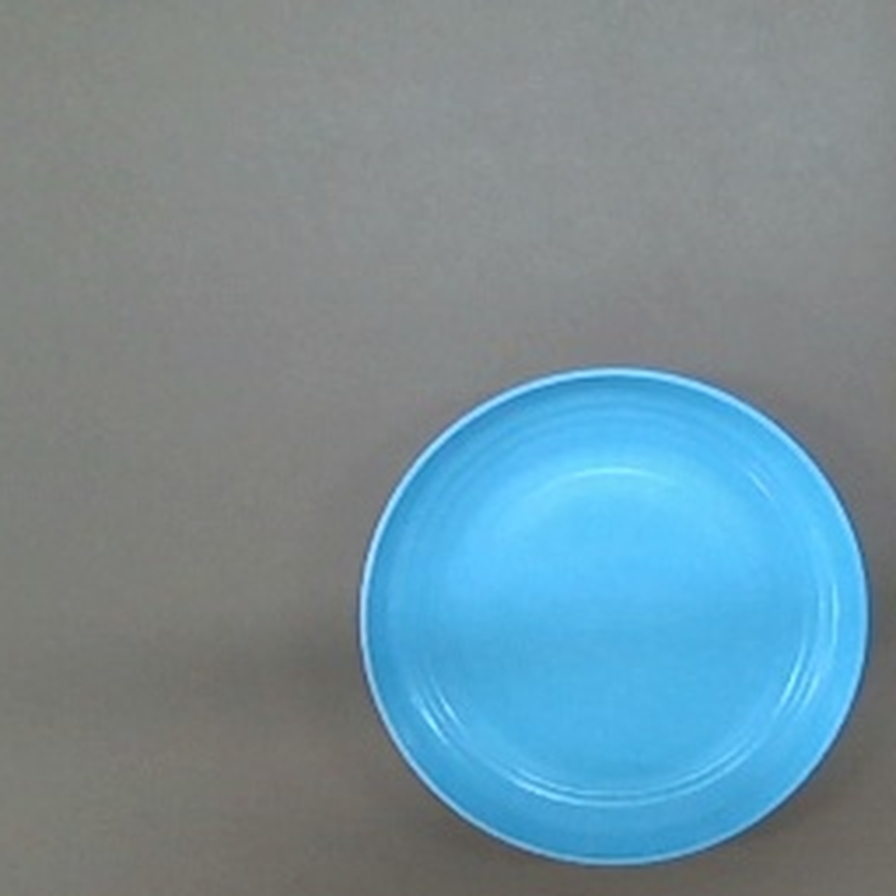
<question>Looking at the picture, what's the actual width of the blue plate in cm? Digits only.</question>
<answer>19.6</answer>
